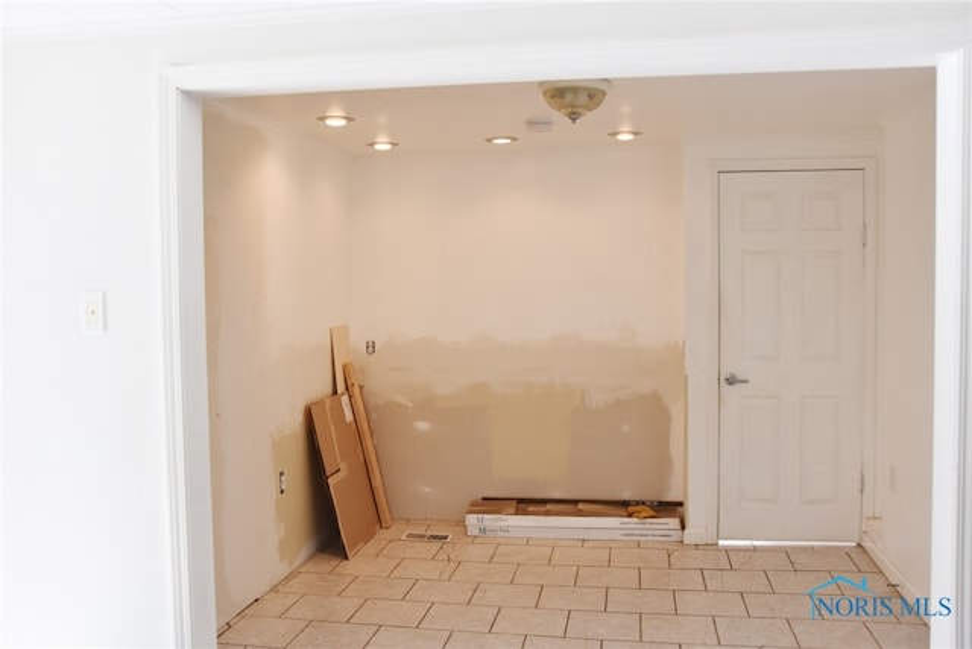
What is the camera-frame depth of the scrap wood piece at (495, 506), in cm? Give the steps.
Edges: (468, 506), (516, 507)
Physical size parallel to the image plane ≈ 29.5 cm
Size in the image = √((516 - 468)² + (507 - 506)²) = 48 px
Focal length ≈ 850 px
Distance from the camera = focal length × physical size / size in the image = 850 × 29.5 / 48 = 522.4 cm
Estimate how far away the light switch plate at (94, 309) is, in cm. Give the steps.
Edges: (93, 290), (95, 333)
Physical size parallel to the image plane ≈ 13.1 cm
Size in the image = √((95 - 93)² + (333 - 290)²) = 43 px
Distance from the camera = focal length × physical size / size in the image = 850 × 13.1 / 43 = 259.0 cm
